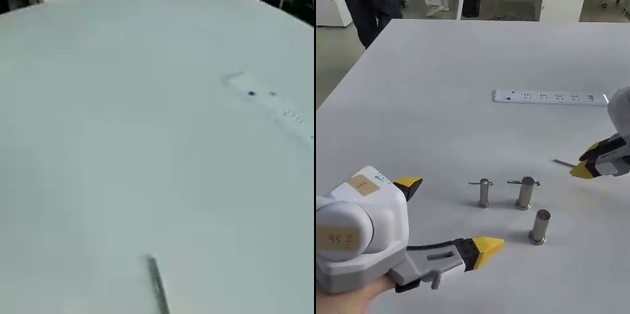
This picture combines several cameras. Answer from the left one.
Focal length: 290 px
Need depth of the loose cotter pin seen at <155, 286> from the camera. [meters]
Roughly 0.157 m
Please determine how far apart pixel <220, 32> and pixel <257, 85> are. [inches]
Roughly 7.0 in
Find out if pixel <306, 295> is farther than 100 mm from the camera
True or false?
True
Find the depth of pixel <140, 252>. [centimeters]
Roughly 17.1 cm
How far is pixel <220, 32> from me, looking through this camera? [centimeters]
Roughly 47.0 cm
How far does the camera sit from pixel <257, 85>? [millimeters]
Roughly 347 mm
